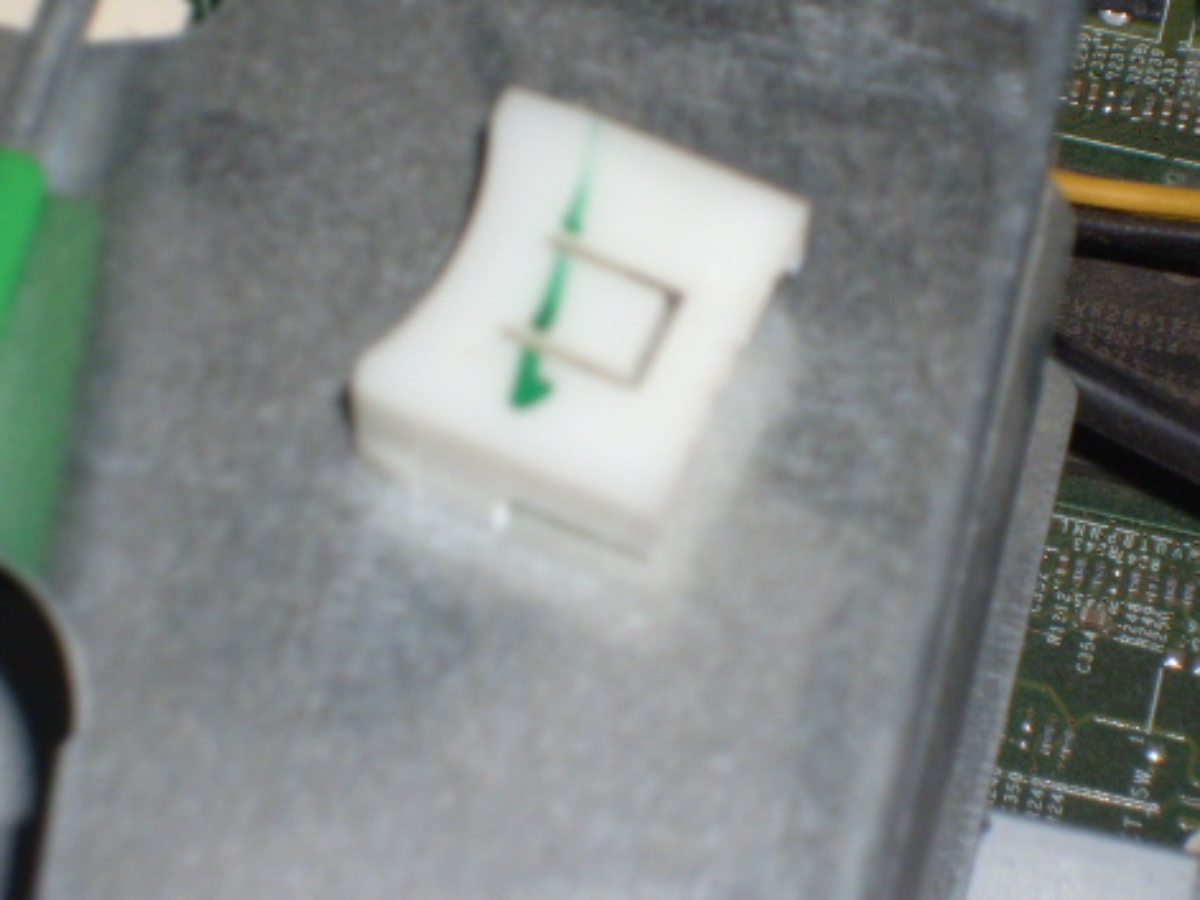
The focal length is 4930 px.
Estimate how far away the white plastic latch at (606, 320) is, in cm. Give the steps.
Opposite edges: (670, 143), (484, 495)
Actual size ≈ 2.3 cm
Apparent size = √((670 − 484)² + (495 − 143)²) = 398 px
Distance from the camera = focal length × actual size / apparent size = 4930 × 2.3 / 398 = 28.5 cm
